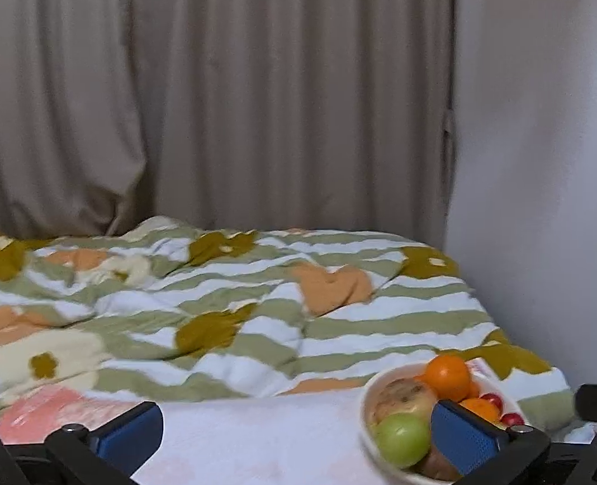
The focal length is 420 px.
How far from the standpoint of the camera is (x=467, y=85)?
4.231ft

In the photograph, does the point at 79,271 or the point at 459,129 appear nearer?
the point at 79,271

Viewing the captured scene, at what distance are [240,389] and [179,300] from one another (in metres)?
0.391

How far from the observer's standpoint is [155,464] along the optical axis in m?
0.377

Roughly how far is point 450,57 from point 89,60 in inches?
48.43

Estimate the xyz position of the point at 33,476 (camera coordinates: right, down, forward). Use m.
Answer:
(-0.067, 0.055, 0.076)

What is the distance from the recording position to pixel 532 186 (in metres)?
1.005

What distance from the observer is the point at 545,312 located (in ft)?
3.147

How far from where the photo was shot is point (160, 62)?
4.289 ft

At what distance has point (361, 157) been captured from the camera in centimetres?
154.7

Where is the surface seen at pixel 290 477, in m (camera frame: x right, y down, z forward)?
(-0.008, 0.235, 0.373)

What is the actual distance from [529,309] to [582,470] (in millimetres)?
1132

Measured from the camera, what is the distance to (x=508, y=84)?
1064 millimetres

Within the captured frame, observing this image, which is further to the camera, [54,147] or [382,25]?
[382,25]

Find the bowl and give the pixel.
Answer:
[369, 423]

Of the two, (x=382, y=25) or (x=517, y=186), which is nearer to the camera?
(x=517, y=186)

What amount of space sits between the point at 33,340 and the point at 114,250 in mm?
494

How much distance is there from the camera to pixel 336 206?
1617 mm
